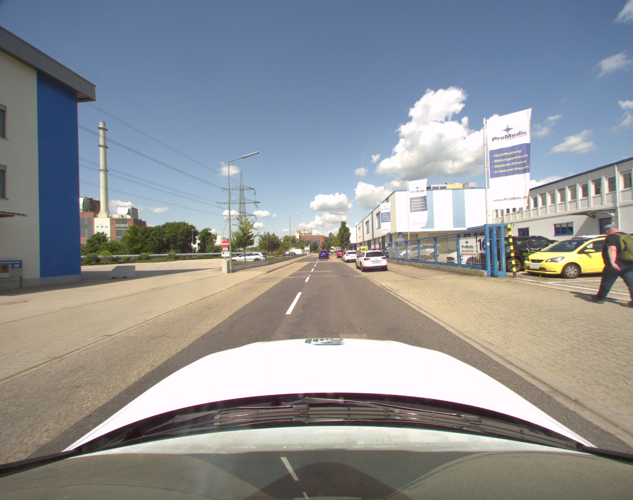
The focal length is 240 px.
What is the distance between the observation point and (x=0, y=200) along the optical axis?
1173 cm

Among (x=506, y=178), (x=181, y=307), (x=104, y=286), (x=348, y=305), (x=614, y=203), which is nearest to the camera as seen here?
(x=348, y=305)

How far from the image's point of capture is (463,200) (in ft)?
123

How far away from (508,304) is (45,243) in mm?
21584

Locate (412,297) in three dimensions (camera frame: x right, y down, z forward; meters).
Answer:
(2.96, 1.57, 7.66)

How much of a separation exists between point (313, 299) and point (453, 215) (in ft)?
123

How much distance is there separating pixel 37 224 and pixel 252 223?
49.3 feet

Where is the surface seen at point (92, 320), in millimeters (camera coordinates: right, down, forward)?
(-5838, 1807, 6057)

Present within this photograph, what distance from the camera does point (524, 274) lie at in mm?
10067

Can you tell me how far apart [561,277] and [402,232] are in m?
33.3

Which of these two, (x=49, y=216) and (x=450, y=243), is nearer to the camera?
(x=450, y=243)

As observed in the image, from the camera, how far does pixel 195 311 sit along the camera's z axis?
6448 millimetres

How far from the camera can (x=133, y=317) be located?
6.15 m

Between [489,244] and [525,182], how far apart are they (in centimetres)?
284

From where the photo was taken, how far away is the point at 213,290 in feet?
33.4

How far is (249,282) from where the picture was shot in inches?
494

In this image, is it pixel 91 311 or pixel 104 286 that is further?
pixel 104 286

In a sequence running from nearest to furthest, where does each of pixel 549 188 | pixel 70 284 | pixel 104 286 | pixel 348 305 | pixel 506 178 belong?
1. pixel 348 305
2. pixel 506 178
3. pixel 104 286
4. pixel 70 284
5. pixel 549 188

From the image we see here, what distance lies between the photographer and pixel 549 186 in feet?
86.6

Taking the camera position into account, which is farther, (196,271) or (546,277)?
(196,271)

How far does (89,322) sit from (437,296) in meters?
9.32

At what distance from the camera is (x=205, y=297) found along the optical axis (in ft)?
28.8

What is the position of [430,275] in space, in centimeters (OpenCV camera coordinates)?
(538, 131, 1161)
